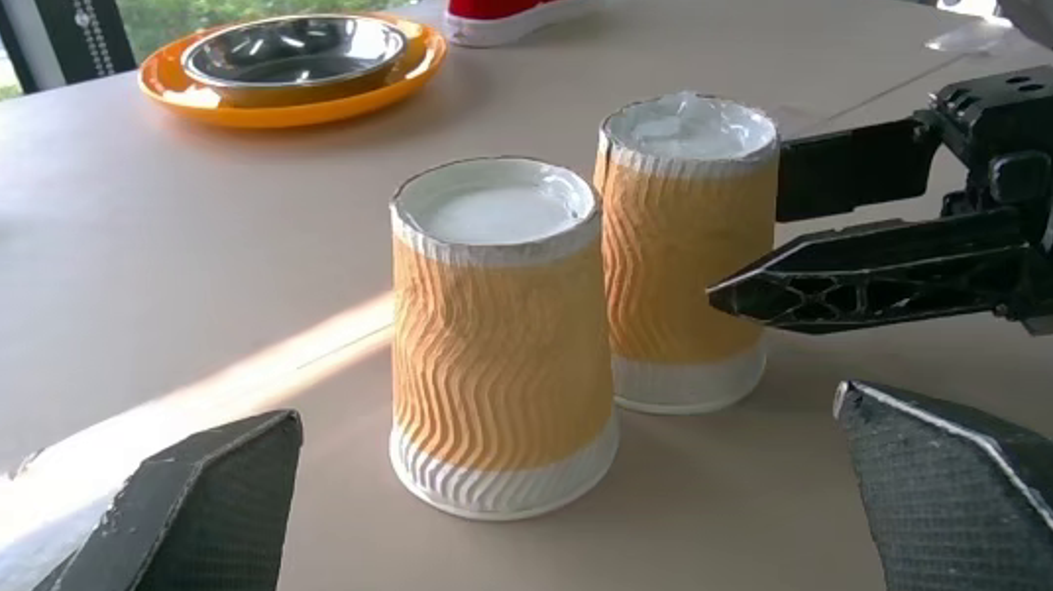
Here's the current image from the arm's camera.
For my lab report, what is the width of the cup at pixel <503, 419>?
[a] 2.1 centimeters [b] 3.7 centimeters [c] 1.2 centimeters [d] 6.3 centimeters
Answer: d
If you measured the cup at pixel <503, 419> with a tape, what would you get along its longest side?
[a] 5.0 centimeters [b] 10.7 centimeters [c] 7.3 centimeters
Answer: b
